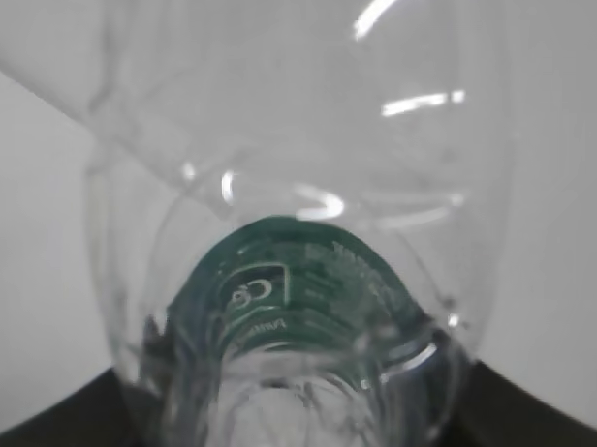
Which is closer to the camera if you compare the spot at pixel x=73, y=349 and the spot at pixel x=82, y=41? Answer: The spot at pixel x=73, y=349.
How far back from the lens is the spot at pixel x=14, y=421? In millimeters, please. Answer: 254 mm.
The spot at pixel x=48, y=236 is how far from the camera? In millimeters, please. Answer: 373 mm.
